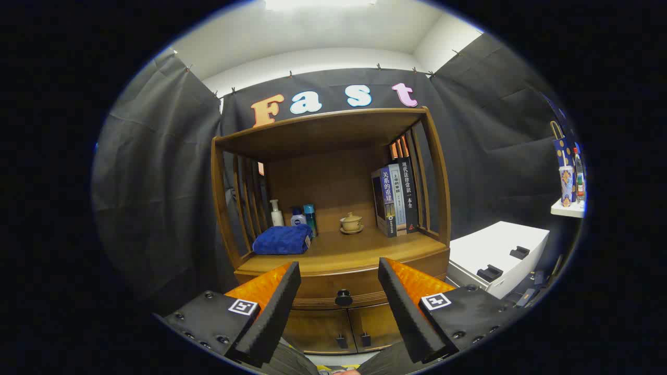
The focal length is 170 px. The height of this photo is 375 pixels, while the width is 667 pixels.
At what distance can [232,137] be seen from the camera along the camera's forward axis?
0.38 m

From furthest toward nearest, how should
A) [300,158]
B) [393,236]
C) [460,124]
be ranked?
[460,124]
[300,158]
[393,236]

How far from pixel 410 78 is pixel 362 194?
1384 mm

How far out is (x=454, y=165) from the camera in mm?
1059

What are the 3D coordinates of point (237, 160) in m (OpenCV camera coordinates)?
(-0.360, -0.139, 0.529)

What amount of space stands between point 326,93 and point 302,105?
22.7 centimetres

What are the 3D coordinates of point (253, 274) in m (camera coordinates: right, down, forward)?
(-0.222, 0.241, 0.363)

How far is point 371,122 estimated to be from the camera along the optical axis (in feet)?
1.44

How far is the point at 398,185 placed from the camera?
54.1 cm

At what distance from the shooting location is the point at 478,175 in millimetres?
988

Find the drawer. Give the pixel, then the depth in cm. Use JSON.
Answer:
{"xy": [341, 291], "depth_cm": 34.6}

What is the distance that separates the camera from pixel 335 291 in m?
0.35

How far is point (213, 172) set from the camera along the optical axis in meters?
0.38

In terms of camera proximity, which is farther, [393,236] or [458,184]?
[458,184]

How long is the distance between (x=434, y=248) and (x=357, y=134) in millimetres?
465

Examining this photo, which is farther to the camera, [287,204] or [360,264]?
[287,204]

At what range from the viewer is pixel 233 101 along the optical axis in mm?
1118

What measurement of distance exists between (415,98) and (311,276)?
1.56 metres
